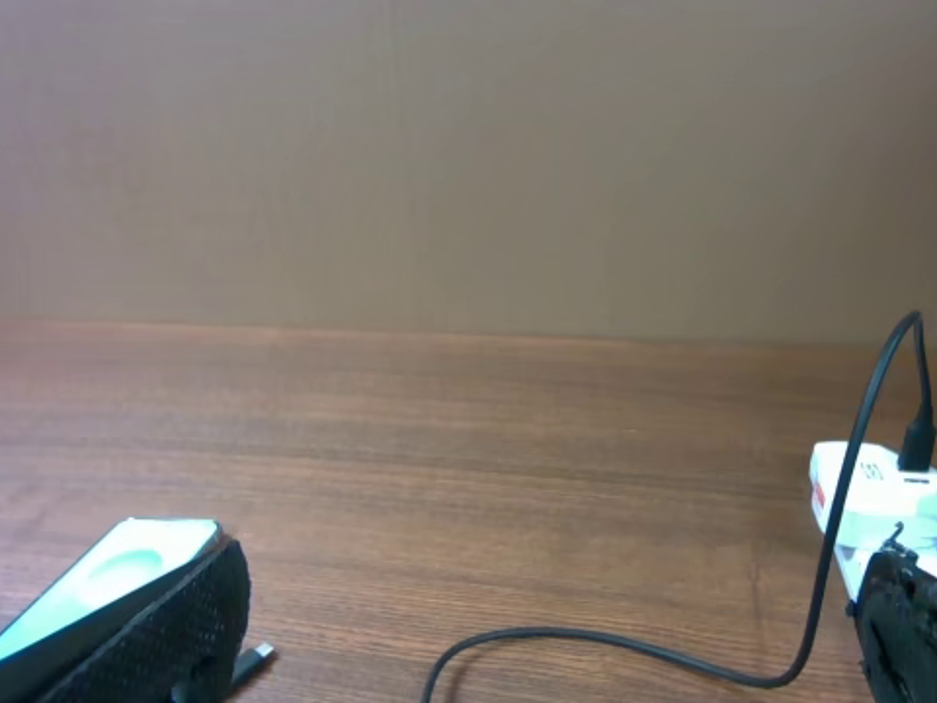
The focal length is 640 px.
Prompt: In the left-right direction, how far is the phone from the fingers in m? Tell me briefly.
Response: It comes to 0.239 metres to the left.

